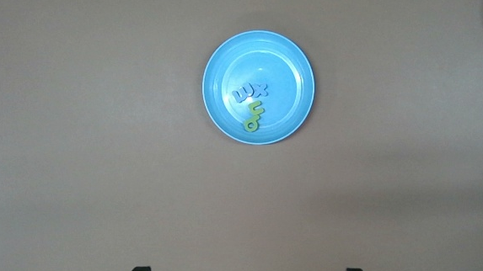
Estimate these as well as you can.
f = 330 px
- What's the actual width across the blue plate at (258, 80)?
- I'd say 19.7 cm.
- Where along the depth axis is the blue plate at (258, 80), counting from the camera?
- Estimated at 59.2 cm.
